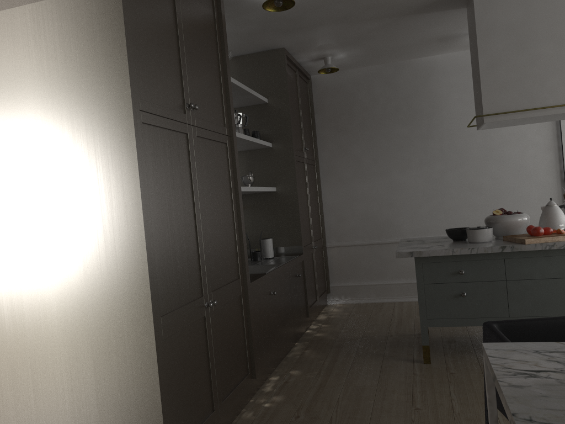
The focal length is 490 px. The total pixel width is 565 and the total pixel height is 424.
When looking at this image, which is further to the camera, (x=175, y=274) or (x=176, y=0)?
(x=176, y=0)

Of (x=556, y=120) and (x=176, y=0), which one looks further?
(x=556, y=120)

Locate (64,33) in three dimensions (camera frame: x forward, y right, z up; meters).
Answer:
(1.84, -0.82, 0.67)

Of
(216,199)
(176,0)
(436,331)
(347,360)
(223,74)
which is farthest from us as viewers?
(436,331)

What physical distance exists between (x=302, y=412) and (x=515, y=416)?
1638 mm

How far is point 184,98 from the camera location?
2237mm

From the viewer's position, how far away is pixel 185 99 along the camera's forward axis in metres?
2.25

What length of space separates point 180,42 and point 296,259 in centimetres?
205

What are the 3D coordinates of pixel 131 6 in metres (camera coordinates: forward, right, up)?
(1.88, -0.58, 0.79)

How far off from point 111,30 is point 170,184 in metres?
0.63

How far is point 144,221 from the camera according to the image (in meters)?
1.78

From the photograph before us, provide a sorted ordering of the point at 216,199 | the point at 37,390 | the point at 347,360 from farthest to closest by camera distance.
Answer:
the point at 347,360
the point at 216,199
the point at 37,390

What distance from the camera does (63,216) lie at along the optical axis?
187 cm

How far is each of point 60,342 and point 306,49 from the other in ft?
10.3

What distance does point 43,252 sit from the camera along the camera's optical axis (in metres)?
1.90

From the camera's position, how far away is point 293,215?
4.10m

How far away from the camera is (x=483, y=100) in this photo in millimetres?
3169

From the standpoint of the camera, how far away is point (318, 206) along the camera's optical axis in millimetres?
5009

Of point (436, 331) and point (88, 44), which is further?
point (436, 331)

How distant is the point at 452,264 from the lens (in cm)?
300

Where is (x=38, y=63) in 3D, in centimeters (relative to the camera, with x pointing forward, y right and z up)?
(187, -93, 57)

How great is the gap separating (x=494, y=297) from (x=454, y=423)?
37.4 inches

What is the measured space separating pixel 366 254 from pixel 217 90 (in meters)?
2.85
